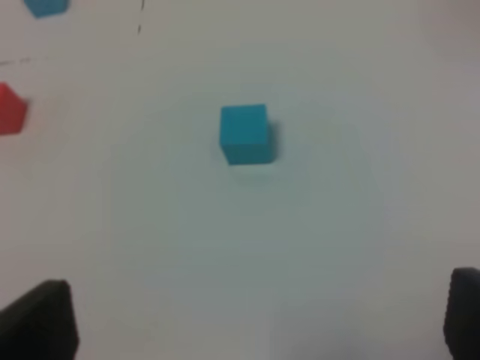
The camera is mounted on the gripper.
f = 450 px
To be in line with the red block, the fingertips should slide twenty-three centimetres left.
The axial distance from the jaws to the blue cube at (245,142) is twenty-six centimetres.
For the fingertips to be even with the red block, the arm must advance thirty-six centimetres.
